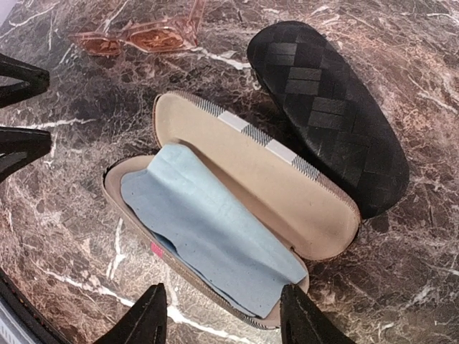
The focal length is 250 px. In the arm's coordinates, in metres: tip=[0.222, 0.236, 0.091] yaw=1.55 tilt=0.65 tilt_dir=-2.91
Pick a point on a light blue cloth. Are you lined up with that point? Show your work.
Light blue cloth: pixel (208, 222)
Spot straight below the gripper: (240, 269)
Offset right in the image ≈ -0.023 m
Offset up in the image ≈ 0.032 m
Image right, in the arm's axes = (cos(yaw), sin(yaw)) = (cos(1.55), sin(1.55)) = (0.021, 1.000)
Image up, in the arm's axes = (-sin(yaw), cos(yaw)) = (-1.000, 0.021)
Move = offset right × image right + offset up × image up = -0.023 × (0.021, 1.000) + 0.032 × (-1.000, 0.021) = (-0.032, -0.022) m
Goal = tip + move = (0.222, 0.236) + (-0.032, -0.022) = (0.190, 0.214) m
Length of the move = √((-0.032)² + (-0.022)²) = 0.039 m
Lined up (within 0.02 m)? 0.039 ≥ 0.02, so no
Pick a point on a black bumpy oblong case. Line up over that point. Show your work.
Black bumpy oblong case: pixel (330, 115)
Spot straight below the gripper: (240, 269)
Offset right in the image ≈ 0.060 m
Offset up in the image ≈ 0.095 m
Image right, in the arm's axes = (cos(yaw), sin(yaw)) = (cos(1.55), sin(1.55)) = (0.021, 1.000)
Image up, in the arm's axes = (-sin(yaw), cos(yaw)) = (-1.000, 0.021)
Move = offset right × image right + offset up × image up = 0.060 × (0.021, 1.000) + 0.095 × (-1.000, 0.021) = (-0.094, 0.062) m
Goal = tip + move = (0.222, 0.236) + (-0.094, 0.062) = (0.128, 0.298) m
Length of the move = √((-0.094)² + 0.062²) = 0.113 m
Lined up before the move (within 0.02 m)? 0.113 ≥ 0.02, so no
